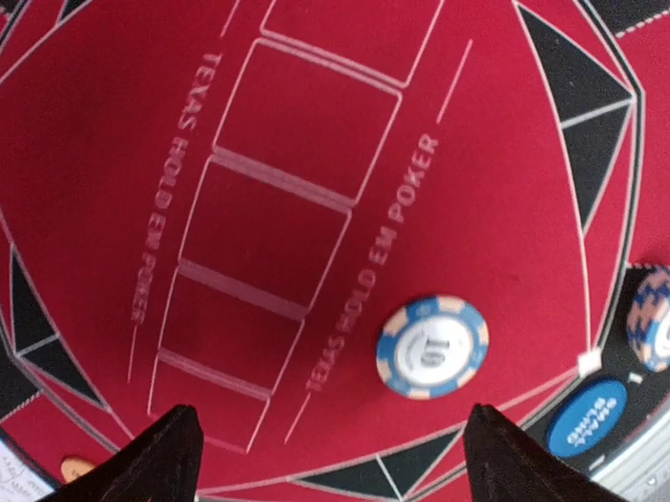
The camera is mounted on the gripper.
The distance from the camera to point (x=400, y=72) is 9.2 cm.
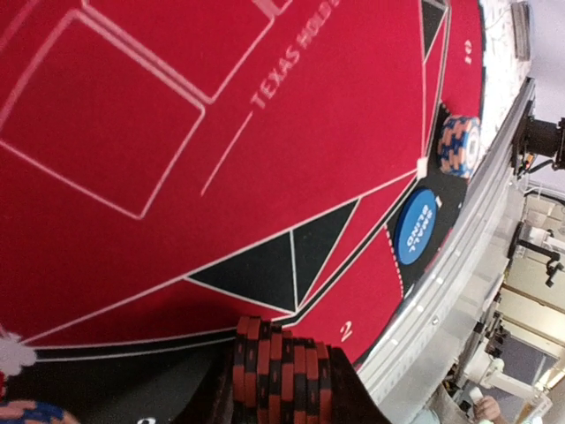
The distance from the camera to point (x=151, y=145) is 7.2 cm.
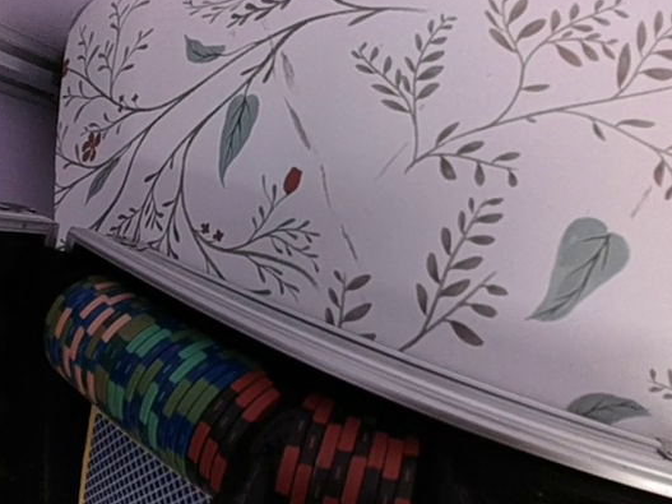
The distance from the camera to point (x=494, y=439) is 7.7 cm.
